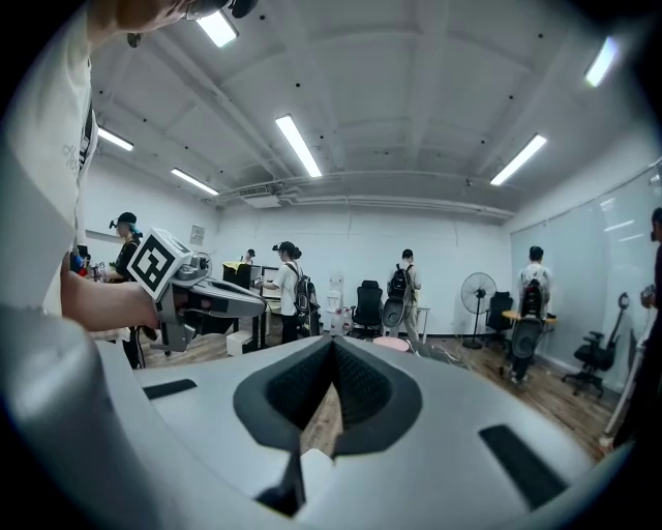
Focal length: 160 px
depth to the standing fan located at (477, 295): 2.34 m.
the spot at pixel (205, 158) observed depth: 2.47 m.
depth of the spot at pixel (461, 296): 2.51 m.
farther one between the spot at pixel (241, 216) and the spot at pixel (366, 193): The spot at pixel (241, 216).
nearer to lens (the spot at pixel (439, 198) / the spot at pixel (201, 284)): The spot at pixel (201, 284).
